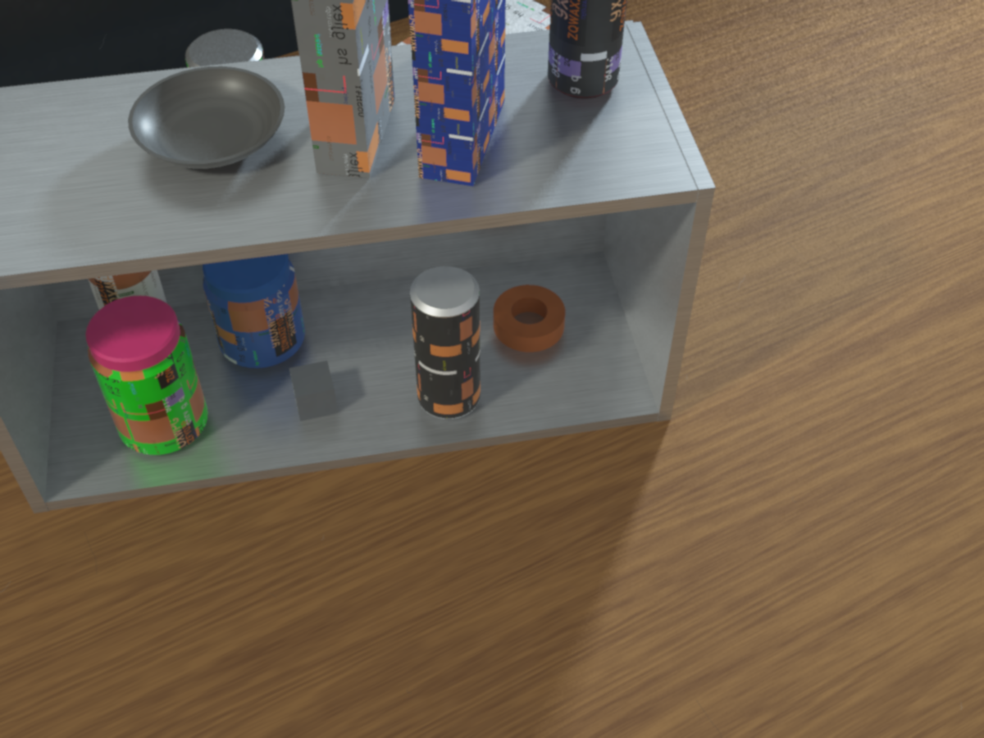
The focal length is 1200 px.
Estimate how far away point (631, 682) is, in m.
0.860
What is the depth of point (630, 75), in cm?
89.4
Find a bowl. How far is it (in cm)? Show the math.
Pixel: (207, 116)
Edge pixels: (129, 117), (282, 117)
Span in pixels = 282 - 129 = 153 px
Physical span ~ 10.5 cm
Depth = focal length * physical span / span in pixels = 1200 * 10.5 / 153 = 82.4 cm
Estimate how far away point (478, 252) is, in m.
1.096
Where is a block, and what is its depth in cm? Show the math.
Pixel: (313, 390)
Edge pixels: (308, 364), (319, 417)
Span in pixels = sqrt((319 - 308)**2 + (417 - 364)**2) = 54 px
Physical span ~ 4.5 cm
Depth = focal length * physical span / span in pixels = 1200 * 4.5 / 54 = 100.0 cm
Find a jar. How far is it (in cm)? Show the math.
Pixel: (255, 309)
Edge pixels: (211, 319), (299, 304)
Span in pixels = sqrt((299 - 211)**2 + (319 - 304)**2) = 89 px
Physical span ~ 7.3 cm
Depth = focal length * physical span / span in pixels = 1200 * 7.3 / 89 = 98.4 cm
